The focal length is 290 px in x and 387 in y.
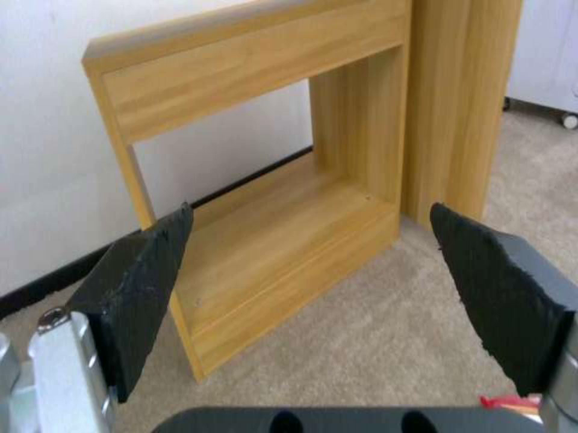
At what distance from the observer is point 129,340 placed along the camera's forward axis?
7.6cm

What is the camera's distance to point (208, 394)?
56.2 centimetres

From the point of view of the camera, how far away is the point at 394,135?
0.67 m

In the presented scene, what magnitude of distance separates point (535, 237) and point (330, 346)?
1.861ft

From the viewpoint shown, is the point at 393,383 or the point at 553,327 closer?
the point at 553,327

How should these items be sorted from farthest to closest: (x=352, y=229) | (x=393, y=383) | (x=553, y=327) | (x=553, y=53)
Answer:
(x=553, y=53), (x=352, y=229), (x=393, y=383), (x=553, y=327)

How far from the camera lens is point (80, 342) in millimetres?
64

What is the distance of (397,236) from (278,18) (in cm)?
52.5

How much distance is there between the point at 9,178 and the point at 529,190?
1393mm

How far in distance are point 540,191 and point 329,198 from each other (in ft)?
2.02

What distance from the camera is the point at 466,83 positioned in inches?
23.52

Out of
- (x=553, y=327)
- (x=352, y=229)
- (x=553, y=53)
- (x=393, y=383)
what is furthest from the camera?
(x=553, y=53)

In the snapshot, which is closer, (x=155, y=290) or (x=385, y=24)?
(x=155, y=290)

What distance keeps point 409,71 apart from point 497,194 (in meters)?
0.41

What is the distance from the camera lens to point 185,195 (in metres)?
0.94

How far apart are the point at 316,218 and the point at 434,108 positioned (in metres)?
0.34

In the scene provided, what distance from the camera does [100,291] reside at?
7.5cm

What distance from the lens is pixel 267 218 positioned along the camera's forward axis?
775 mm

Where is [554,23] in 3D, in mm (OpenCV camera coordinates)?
(912, -505, 1004)

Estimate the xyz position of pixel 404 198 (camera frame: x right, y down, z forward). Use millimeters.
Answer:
(321, -39, 828)

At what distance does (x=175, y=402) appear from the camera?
0.56 meters

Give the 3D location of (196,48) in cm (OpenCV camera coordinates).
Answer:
(-12.8, -17.2, 39.4)

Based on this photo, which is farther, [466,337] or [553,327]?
[466,337]
